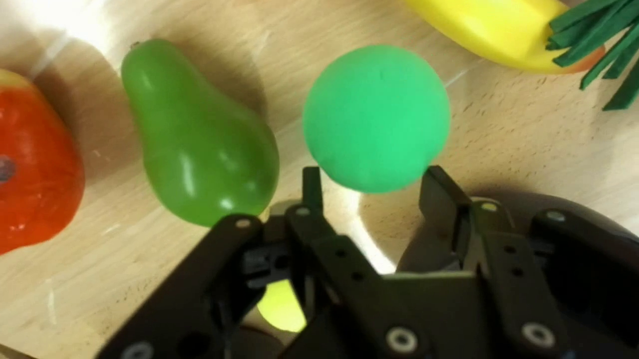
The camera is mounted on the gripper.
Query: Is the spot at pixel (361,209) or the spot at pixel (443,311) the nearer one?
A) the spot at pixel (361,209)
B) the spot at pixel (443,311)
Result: B)
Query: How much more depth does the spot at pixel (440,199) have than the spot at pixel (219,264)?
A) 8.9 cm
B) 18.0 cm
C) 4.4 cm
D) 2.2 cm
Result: C)
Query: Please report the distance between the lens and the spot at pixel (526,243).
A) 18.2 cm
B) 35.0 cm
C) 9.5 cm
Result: C)
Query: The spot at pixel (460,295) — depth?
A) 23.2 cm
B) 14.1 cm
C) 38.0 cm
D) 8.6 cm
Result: D)
